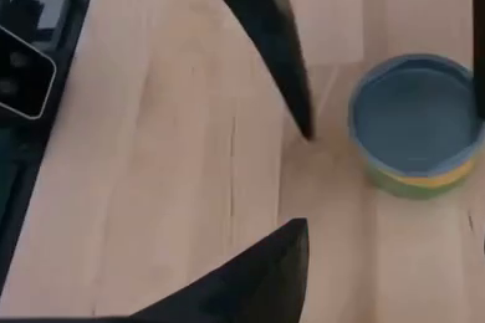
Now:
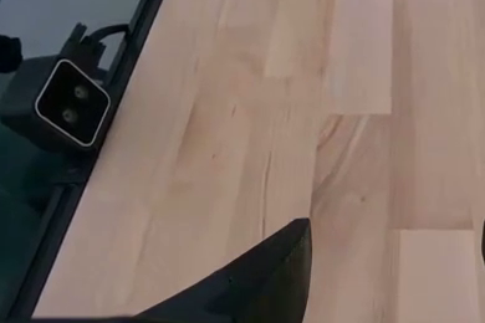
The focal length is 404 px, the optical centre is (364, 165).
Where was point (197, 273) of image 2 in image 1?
[165, 248]
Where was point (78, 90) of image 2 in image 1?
[15, 57]
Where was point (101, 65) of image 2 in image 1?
[42, 25]
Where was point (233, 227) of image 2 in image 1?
[200, 197]
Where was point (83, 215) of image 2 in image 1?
[42, 193]
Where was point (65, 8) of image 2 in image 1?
out of view
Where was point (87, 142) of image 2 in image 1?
[34, 114]
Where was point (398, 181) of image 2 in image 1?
hidden
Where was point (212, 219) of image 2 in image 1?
[177, 189]
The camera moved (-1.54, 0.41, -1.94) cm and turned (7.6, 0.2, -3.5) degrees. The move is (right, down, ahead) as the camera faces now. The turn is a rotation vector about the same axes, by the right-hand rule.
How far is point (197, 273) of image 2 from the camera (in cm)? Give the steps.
In image 1: (165, 248)
Lens distortion: small
Corrected for the turn = (165, 248) rotated by (-7.6, -0.2, 3.5) degrees = (150, 293)
Shift in x = 150 - 197 = -47 px
Pixels from centre = 150 - 364 = -214 px
Depth = (focal length · move right - pixels from centre · move ahead) / shift = (404 · (-1.54) - (-214) · (-1.94)) / (-47) = (-622.16 - 415.16) / (-47) = -1037.32 / (-47) = 22.1 cm
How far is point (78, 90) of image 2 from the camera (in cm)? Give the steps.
In image 1: (15, 57)
Lens distortion: small
Corrected for the turn = (15, 57) rotated by (-7.6, -0.2, 3.5) degrees = (28, 92)
Shift in x = 28 - 78 = -50 px
Pixels from centre = 28 - 364 = -336 px
Depth = (focal length · move right - pixels from centre · move ahead) / shift = (404 · (-1.54) - (-336) · (-1.94)) / (-50) = (-622.16 - 651.84) / (-50) = -1274 / (-50) = 25.5 cm
